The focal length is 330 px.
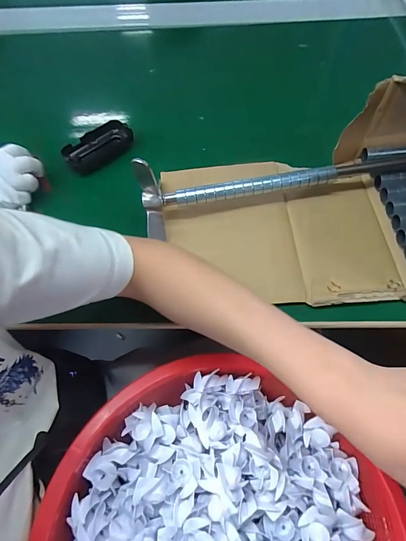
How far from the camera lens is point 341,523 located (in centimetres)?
40.1

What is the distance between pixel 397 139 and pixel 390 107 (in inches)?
2.26

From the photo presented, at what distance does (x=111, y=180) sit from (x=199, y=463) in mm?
412

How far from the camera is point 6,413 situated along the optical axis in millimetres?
344

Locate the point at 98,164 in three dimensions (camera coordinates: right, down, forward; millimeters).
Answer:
(-165, -167, 524)

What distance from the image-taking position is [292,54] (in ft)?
2.840

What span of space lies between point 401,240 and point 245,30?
2.121ft

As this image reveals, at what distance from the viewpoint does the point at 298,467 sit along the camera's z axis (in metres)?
0.430

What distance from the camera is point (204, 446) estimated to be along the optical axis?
1.362ft

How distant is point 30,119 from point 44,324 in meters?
1.166

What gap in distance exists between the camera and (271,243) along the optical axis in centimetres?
45.9

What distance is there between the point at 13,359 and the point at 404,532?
0.463 meters

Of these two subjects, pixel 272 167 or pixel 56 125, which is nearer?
pixel 272 167

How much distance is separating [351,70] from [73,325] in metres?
0.992

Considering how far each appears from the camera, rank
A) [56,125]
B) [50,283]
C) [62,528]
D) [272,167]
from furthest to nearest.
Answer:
[56,125] > [272,167] > [62,528] > [50,283]

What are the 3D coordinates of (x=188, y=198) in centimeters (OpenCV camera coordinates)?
(-1.9, -9.5, 43.6)

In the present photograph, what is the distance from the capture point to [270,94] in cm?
105.1

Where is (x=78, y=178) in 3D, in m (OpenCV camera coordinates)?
(-0.191, -0.141, 0.510)

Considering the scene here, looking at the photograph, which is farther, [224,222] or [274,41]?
[274,41]

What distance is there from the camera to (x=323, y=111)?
43.14 inches

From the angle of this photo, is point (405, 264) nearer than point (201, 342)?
Yes

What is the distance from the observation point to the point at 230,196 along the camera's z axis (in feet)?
1.455

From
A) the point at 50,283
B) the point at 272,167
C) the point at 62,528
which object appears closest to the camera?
the point at 50,283
